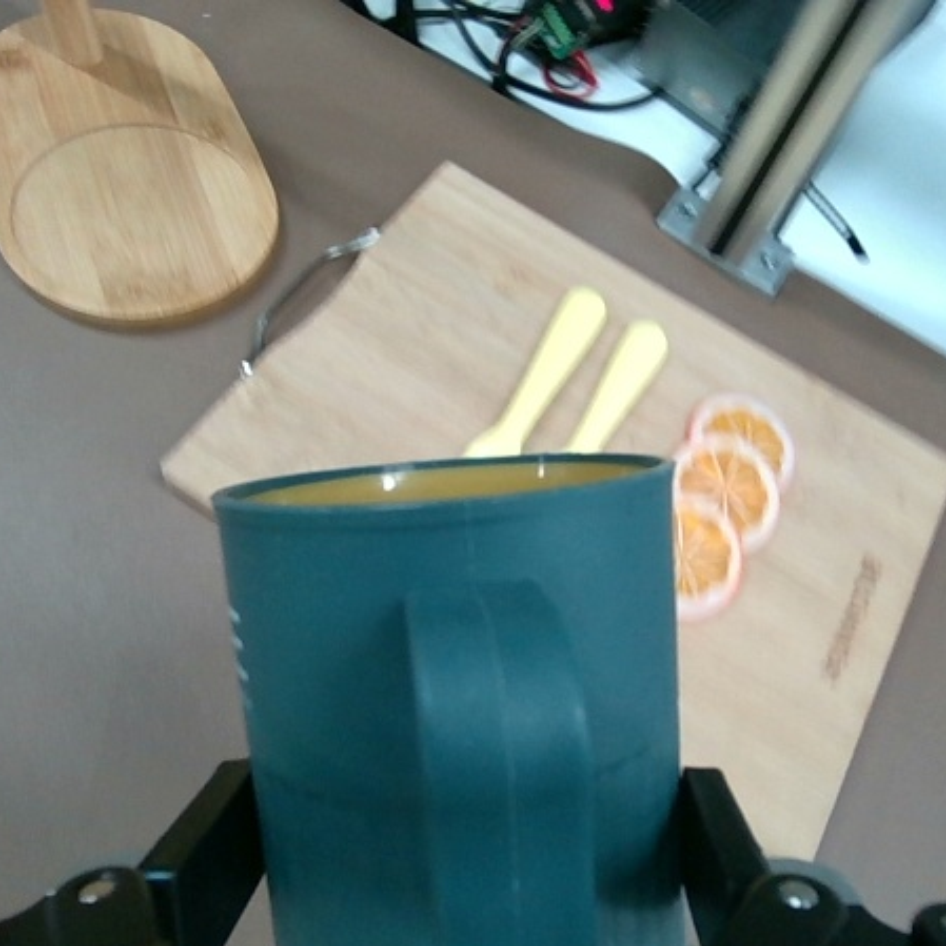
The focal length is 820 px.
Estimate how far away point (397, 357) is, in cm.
40.2
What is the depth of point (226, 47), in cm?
48.6
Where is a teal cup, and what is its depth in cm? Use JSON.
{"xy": [454, 626], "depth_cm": 9.5}
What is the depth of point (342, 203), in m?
0.455
